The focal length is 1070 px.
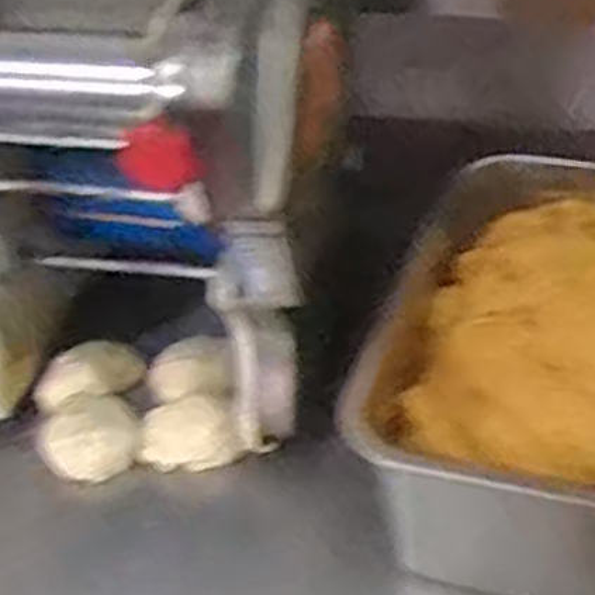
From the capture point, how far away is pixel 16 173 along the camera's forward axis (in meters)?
0.739

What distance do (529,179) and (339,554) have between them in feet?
1.112

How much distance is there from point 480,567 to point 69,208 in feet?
1.336

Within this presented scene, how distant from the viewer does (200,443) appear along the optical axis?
2.744 ft

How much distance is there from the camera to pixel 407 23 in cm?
94.4

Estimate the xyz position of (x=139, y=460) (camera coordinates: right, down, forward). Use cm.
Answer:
(-12.2, 12.7, 84.2)

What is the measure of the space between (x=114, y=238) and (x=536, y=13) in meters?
0.465

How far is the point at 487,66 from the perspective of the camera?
1073 millimetres

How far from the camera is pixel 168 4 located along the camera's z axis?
2.097ft

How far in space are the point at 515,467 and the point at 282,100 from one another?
26.2 cm

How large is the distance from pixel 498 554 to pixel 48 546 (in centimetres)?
35.1

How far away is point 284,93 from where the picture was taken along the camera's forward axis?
646 millimetres

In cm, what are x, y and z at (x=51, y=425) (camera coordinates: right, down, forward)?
(-19.7, 10.3, 87.6)

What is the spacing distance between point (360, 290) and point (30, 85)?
0.941 ft

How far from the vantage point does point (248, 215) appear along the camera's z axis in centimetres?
66.7

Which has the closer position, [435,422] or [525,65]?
[435,422]

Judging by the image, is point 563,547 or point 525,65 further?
point 525,65

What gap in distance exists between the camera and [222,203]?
667 millimetres

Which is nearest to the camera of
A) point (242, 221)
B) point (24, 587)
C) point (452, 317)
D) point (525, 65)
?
point (242, 221)

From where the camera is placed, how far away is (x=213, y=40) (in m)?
0.634

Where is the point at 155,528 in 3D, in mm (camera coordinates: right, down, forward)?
(-110, 180, 839)

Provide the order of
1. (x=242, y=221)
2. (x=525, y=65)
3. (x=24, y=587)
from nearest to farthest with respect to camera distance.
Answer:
1. (x=242, y=221)
2. (x=24, y=587)
3. (x=525, y=65)

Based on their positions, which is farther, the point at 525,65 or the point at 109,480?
the point at 525,65
